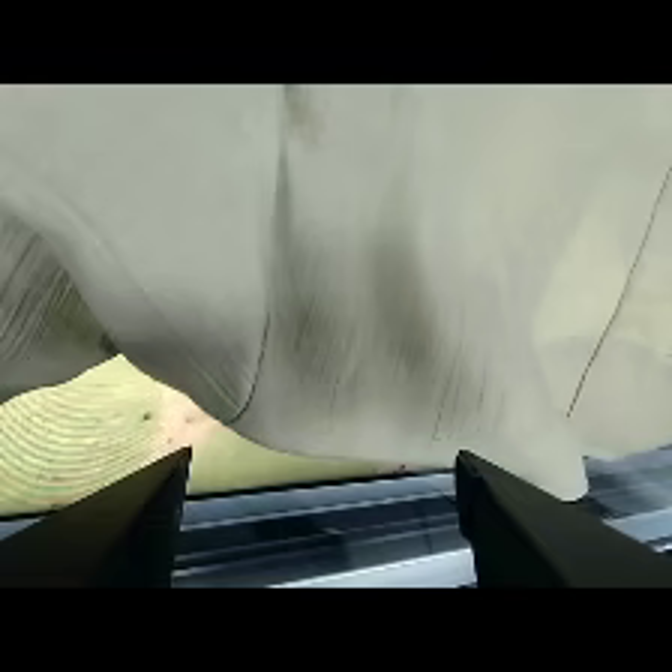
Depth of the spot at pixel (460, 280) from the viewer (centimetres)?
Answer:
24.4 cm
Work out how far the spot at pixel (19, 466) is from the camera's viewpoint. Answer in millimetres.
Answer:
205 mm
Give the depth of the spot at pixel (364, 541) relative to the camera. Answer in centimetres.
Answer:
29.4 cm
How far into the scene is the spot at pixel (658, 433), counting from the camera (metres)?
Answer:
0.388 m
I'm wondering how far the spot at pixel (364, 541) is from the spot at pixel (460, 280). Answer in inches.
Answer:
4.6 in
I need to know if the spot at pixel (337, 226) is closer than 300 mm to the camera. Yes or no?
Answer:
Yes
